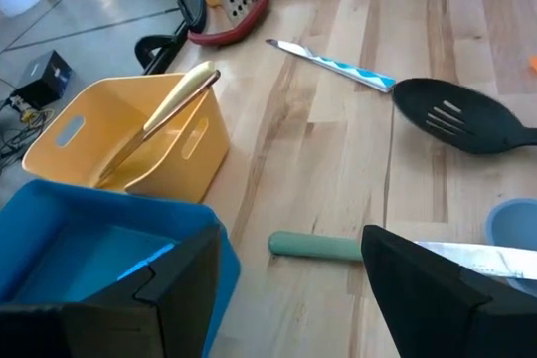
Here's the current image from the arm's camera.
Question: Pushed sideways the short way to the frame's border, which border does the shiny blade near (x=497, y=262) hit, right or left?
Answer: right

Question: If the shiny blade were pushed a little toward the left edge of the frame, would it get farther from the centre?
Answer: no

